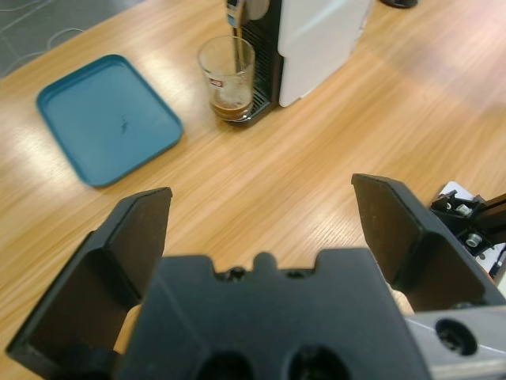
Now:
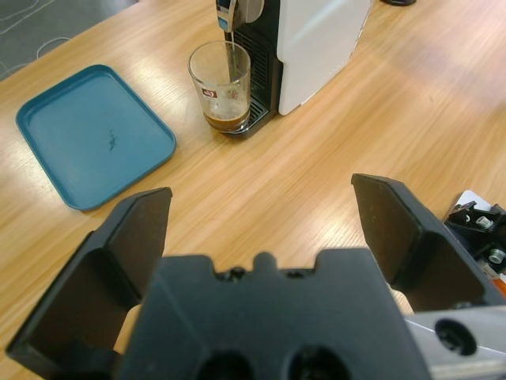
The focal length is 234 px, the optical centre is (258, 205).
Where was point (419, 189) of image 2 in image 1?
[407, 180]
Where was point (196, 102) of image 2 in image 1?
[203, 91]
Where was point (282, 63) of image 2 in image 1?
[283, 58]
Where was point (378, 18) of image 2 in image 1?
[379, 20]
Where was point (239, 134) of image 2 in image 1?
[242, 123]
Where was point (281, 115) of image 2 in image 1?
[281, 107]
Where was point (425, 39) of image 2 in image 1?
[423, 40]
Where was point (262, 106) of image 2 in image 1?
[264, 97]
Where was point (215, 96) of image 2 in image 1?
[221, 86]
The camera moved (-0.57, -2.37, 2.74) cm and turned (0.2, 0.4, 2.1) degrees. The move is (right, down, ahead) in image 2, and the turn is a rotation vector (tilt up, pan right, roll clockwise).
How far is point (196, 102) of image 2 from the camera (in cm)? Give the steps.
Same point in image 1: (203, 91)
Lens distortion: small
Without the rotation = (203, 91) rotated by (-0.2, -0.4, -2.1) degrees = (197, 94)
Parallax in y = 94 - 102 = -8 px, too small to triangulate
Depth ≈ 38.7 cm
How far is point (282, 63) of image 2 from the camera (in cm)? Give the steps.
Same point in image 1: (283, 58)
Lens distortion: small
Without the rotation = (283, 58) rotated by (-0.2, -0.4, -2.1) degrees = (276, 58)
Parallax in x = 276 - 282 = -6 px, too small to triangulate
Depth ≈ 28.7 cm
